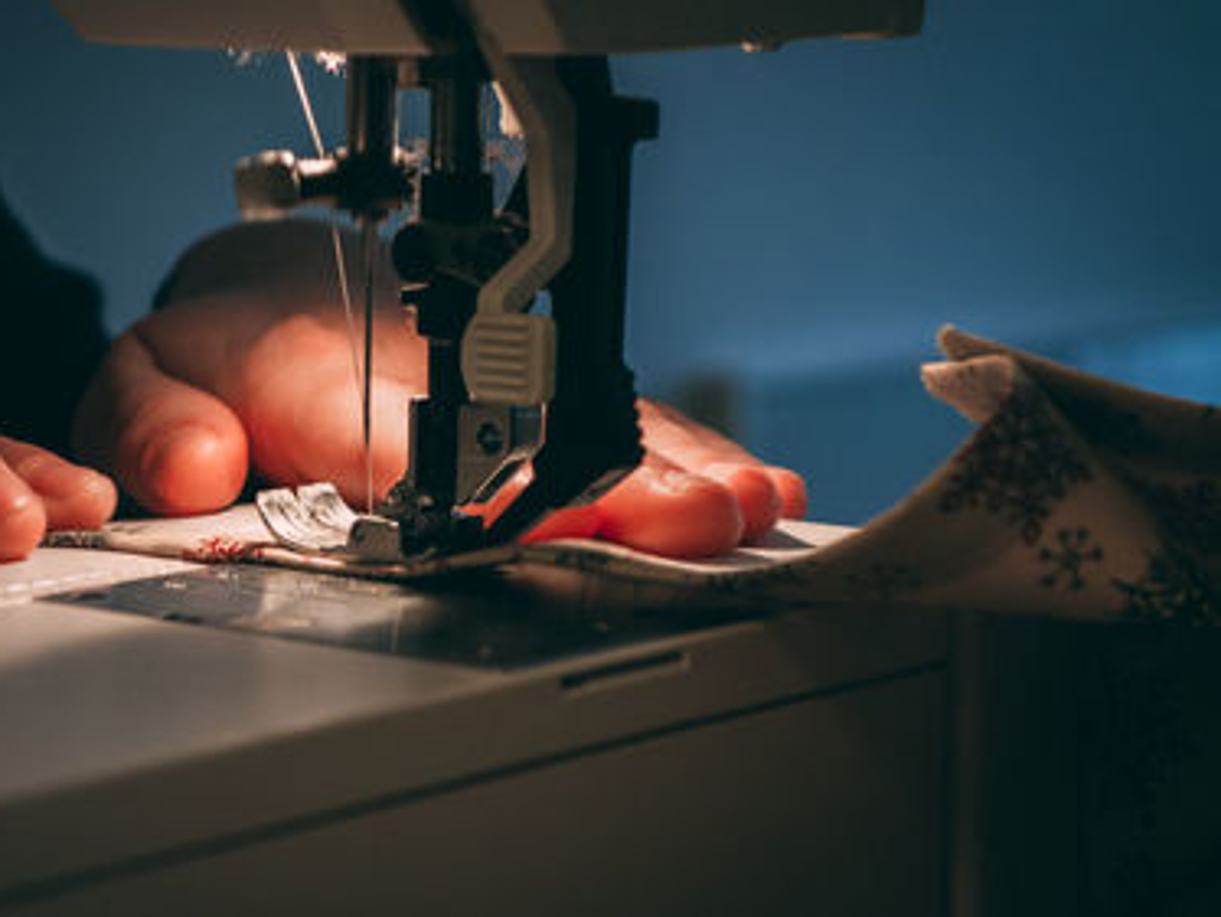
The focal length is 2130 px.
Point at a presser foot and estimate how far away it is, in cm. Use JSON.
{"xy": [364, 530], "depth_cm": 23.0}
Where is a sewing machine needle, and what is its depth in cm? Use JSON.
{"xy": [370, 321], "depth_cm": 23.4}
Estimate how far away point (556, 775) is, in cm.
19.1
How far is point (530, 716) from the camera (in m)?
0.188
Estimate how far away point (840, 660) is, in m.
0.213
